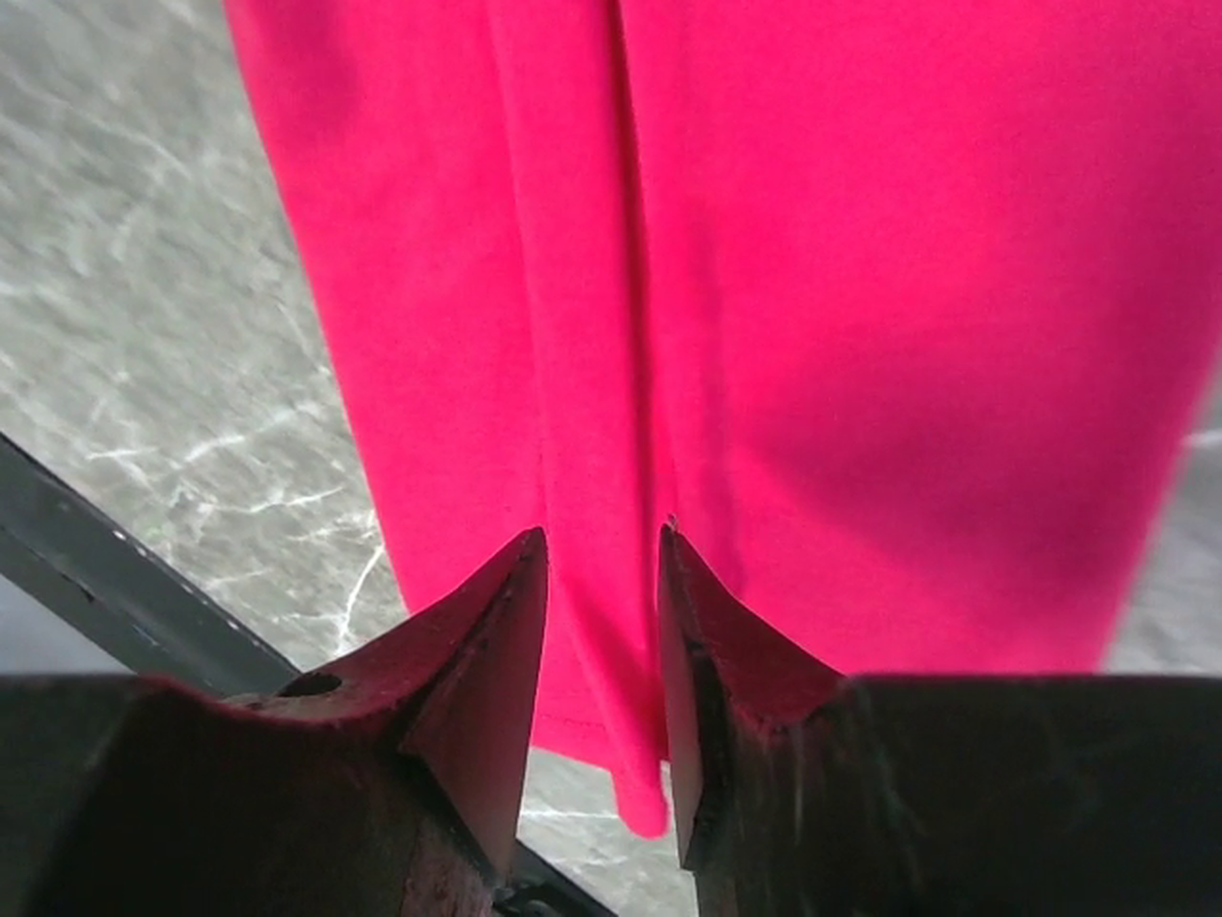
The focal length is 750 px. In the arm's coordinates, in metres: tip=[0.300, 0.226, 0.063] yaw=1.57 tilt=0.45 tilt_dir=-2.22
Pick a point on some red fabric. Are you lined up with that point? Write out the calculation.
Red fabric: pixel (842, 285)
Where the gripper would land: (676, 425)
Gap right in the picture ≈ 0.034 m
Gap up in the picture ≈ 0.041 m
Picture right, in the arm's axes = (cos(yaw), sin(yaw)) = (cos(1.57), sin(1.57)) = (0.001, 1.000)
Picture up, in the arm's axes = (-sin(yaw), cos(yaw)) = (-1.000, 0.001)
Move = gap right × picture right + gap up × picture up = 0.034 × (0.001, 1.000) + 0.041 × (-1.000, 0.001) = (-0.041, 0.034) m
Target = tip + move = (0.300, 0.226) + (-0.041, 0.034) = (0.259, 0.260) m
Distance to move = √((-0.041)² + 0.034²) = 0.053 m
Lined up (within 0.02 m)? 0.053 ≥ 0.02, so no
